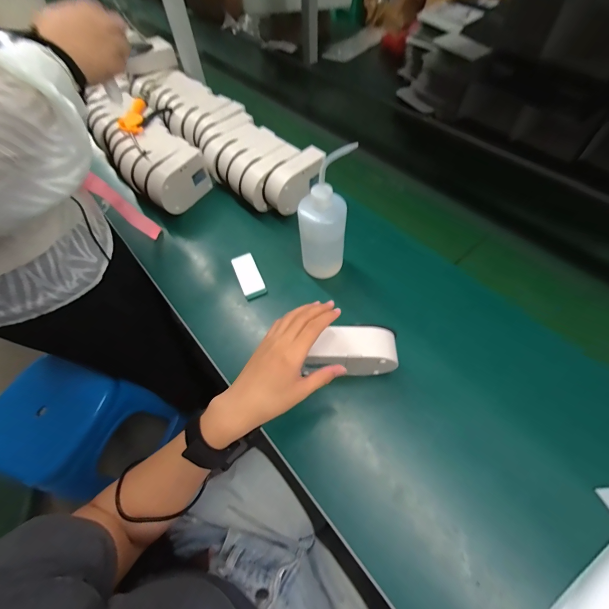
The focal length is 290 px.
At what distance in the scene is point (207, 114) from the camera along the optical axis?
0.687 meters

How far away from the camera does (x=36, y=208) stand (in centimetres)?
33.5

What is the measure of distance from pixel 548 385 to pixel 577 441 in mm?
100

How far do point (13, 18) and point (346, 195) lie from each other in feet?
2.032

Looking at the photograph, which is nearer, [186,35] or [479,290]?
[479,290]

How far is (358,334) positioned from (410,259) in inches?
16.44

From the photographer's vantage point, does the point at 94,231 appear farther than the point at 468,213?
No

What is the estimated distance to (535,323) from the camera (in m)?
0.576

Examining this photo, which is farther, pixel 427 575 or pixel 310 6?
pixel 310 6

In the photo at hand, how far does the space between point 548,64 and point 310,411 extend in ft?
2.742

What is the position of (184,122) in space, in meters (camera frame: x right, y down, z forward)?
(-0.291, -0.441, 0.700)

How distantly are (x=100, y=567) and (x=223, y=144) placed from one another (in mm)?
677

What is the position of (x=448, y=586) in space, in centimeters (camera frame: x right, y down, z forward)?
(16.2, 31.7, 32.5)

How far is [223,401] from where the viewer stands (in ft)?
1.015

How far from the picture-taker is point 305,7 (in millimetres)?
893

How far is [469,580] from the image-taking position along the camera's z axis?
320mm

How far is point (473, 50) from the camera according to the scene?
737 millimetres

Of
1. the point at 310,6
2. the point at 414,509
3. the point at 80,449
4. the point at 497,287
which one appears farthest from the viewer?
the point at 310,6

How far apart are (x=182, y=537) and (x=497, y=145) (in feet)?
3.378

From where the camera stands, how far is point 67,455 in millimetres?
684

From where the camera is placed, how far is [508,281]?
623 mm

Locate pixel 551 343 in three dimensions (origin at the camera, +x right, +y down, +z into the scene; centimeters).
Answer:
(46.7, 7.4, 54.7)

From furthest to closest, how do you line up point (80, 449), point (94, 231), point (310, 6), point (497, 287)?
point (310, 6) > point (80, 449) > point (497, 287) > point (94, 231)
